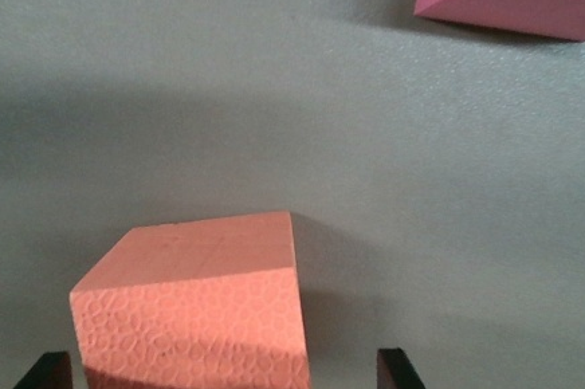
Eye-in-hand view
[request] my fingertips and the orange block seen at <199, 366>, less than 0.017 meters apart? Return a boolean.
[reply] false
